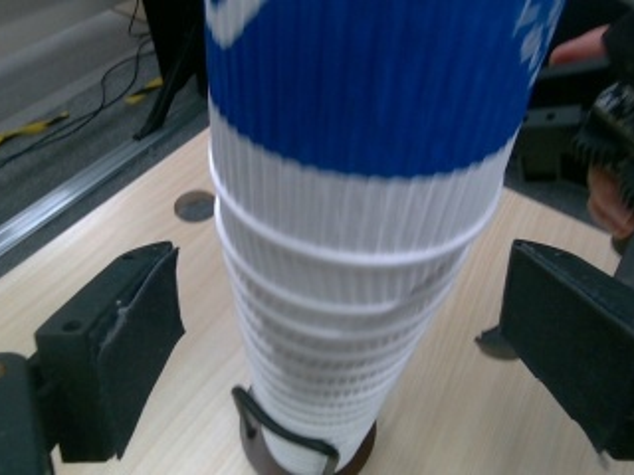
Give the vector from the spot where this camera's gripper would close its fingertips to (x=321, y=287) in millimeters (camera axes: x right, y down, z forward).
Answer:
(-4, 5, -7)

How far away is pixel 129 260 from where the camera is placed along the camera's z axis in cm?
8.8

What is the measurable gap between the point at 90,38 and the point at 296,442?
2.187 meters

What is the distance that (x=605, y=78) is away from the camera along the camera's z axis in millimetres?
182

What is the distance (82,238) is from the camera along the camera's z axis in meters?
0.440

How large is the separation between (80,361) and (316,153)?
2.06 inches

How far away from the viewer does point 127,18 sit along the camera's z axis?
6.563 ft

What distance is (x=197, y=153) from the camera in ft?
1.761

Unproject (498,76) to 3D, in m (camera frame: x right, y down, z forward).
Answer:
(0.031, -0.027, 0.074)

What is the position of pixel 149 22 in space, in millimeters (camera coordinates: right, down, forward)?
(-612, -785, 1536)

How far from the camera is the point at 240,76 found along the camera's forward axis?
0.077m

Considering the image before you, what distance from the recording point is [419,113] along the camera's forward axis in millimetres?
74

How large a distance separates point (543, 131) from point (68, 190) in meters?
1.446

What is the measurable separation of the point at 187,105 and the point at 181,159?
1.276 metres

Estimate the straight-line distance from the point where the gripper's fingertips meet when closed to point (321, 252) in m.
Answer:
0.019

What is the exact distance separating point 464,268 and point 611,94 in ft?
0.997

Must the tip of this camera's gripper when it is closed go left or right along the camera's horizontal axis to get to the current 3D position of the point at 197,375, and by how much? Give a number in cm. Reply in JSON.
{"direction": "left", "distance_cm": 10.8}

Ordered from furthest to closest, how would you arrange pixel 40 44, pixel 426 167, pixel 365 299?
pixel 40 44, pixel 365 299, pixel 426 167

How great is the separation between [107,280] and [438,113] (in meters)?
0.067

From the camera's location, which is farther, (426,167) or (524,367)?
(524,367)

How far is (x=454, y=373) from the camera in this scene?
386 millimetres

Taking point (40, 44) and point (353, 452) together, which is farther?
point (40, 44)

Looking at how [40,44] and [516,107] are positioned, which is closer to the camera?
[516,107]

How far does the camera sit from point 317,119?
0.247 ft

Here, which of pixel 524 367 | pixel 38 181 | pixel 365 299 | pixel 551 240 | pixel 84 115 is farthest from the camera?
pixel 84 115

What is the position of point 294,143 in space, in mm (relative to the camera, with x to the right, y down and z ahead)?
(-4, -17, 80)

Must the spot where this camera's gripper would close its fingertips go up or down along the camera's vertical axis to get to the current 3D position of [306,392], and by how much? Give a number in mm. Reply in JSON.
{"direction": "down", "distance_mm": 52}
